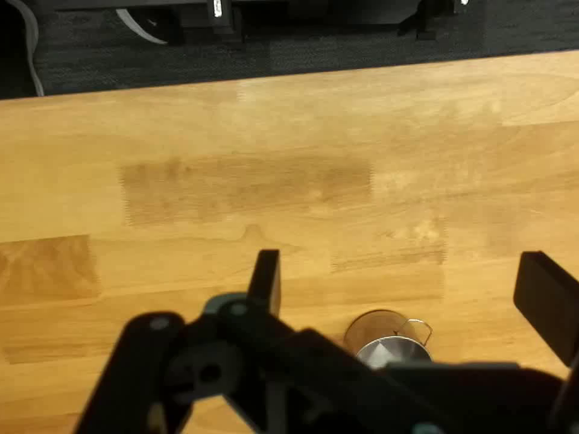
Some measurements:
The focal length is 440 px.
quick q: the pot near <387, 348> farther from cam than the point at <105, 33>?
no
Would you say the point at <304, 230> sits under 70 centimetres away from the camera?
yes
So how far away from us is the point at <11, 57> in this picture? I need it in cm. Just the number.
119.1
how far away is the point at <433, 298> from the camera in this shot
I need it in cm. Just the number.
51.9
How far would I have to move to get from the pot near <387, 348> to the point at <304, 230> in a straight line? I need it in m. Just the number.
0.164
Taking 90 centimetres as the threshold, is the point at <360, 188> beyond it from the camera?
no
